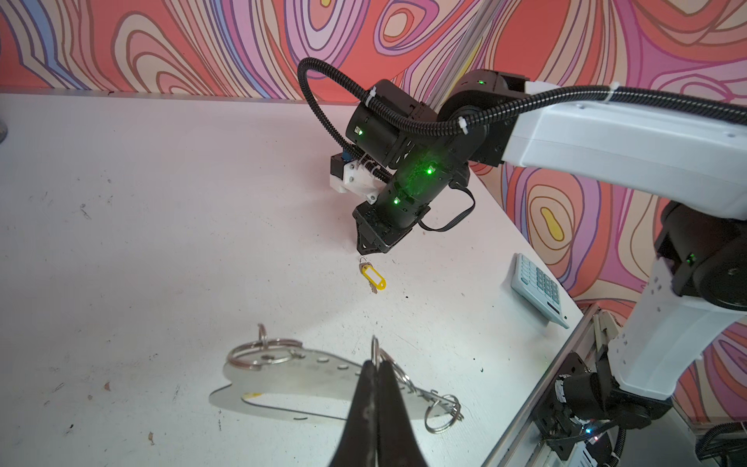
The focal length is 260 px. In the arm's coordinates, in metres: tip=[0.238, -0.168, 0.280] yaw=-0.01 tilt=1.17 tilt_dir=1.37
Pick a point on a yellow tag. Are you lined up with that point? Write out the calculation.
Yellow tag: pixel (372, 274)
Spot straight below the gripper: (273, 429)
Gap right in the image ≈ 0.116 m
Gap up in the image ≈ 0.200 m
Image right, in the arm's axes = (cos(yaw), sin(yaw)) = (cos(-0.01), sin(-0.01)) = (1.000, -0.010)
Image up, in the arm's axes = (-sin(yaw), cos(yaw)) = (0.010, 1.000)
Move = gap right * image right + gap up * image up = 0.116 * (1.000, -0.010) + 0.200 * (0.010, 1.000) = (0.118, 0.199) m
Target = tip + move = (0.238, -0.168) + (0.118, 0.199) = (0.356, 0.031) m
Distance to move = sqrt(0.118^2 + 0.199^2) = 0.231 m
Lined up (within 0.02 m)? 0.231 >= 0.02, so no
